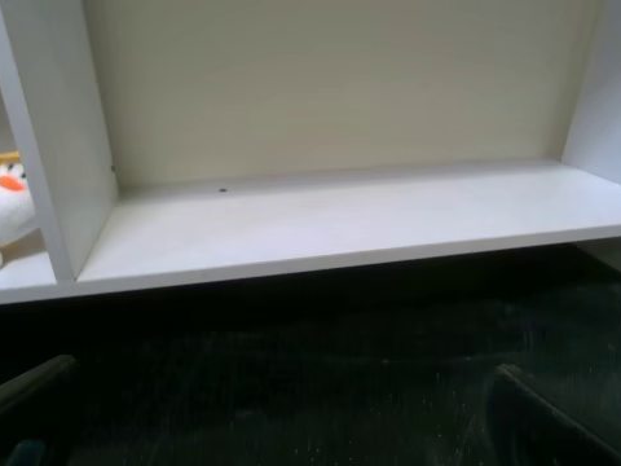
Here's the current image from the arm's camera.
Looking at the point at [104, 88] and the point at [234, 163], the one further back is the point at [234, 163].
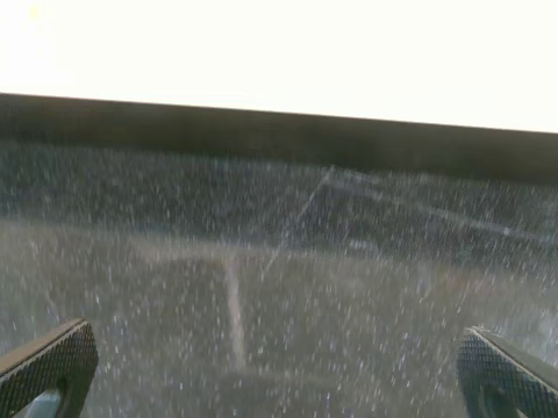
Looking at the point at [363, 195] and the point at [344, 394], the one further back is the point at [363, 195].
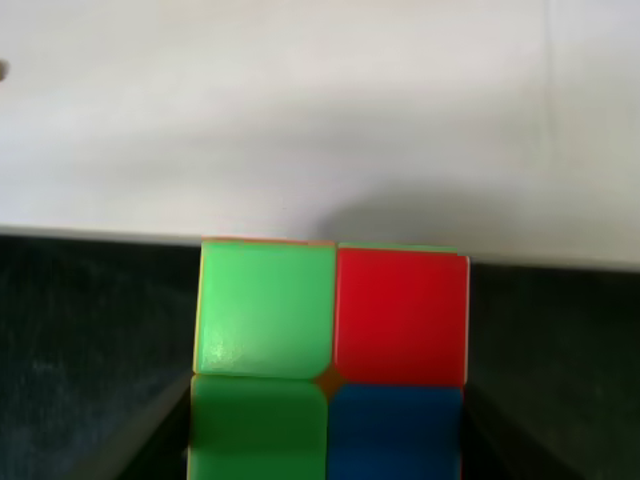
Looking at the point at [611, 182] and the point at [348, 439], the one further back is the point at [611, 182].
